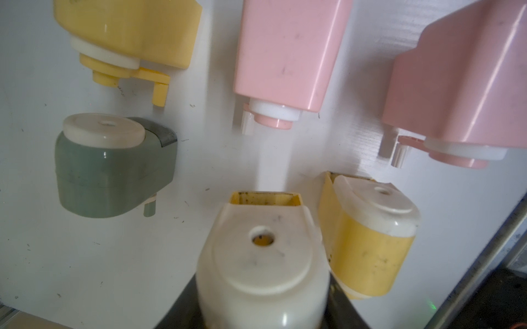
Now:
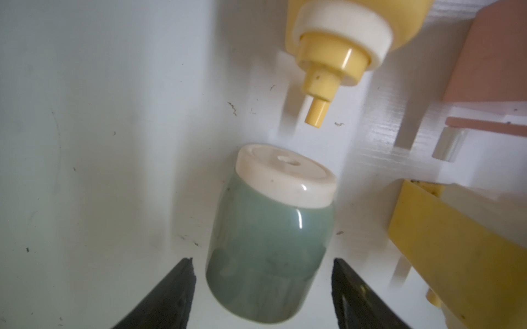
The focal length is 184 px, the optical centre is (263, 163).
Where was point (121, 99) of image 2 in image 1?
[46, 80]
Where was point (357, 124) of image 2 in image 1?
[201, 106]
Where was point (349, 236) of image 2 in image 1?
[210, 191]
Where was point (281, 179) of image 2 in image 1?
[77, 129]
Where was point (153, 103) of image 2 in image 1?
[67, 84]
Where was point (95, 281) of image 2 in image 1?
[48, 217]
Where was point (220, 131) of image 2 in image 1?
[113, 107]
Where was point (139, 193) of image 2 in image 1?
hidden
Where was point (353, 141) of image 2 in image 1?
[201, 119]
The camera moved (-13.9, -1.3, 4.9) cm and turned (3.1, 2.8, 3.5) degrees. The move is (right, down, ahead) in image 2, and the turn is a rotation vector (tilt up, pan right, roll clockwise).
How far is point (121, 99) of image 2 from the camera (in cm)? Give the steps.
Match in image 1: (46, 80)
Lens distortion: small
Corrected for the turn = (46, 80) rotated by (-3.1, -2.8, -3.5) degrees = (24, 101)
Parallax in x = 24 − 121 = -97 px
Pixels from centre = 24 − 263 = -239 px
Depth = (focal length × move right − pixels from centre × move ahead) ÷ parallax = (184 × (-13.9) − (-239) × 4.9) ÷ (-97) = (-2557.6 − (-1171.1)) ÷ (-97) = -1386.5 ÷ (-97) = 14.3 cm
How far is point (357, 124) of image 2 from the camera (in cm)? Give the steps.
Match in image 1: (201, 106)
Lens distortion: small
Corrected for the turn = (201, 106) rotated by (-3.1, -2.8, -3.5) degrees = (189, 120)
Parallax in x = 189 − 357 = -168 px
Pixels from centre = 189 − 263 = -74 px
Depth = (focal length × move right − pixels from centre × move ahead) ÷ parallax = (184 × (-13.9) − (-74) × 4.9) ÷ (-168) = (-2557.6 − (-362.6)) ÷ (-168) = -2195 ÷ (-168) = 13.1 cm
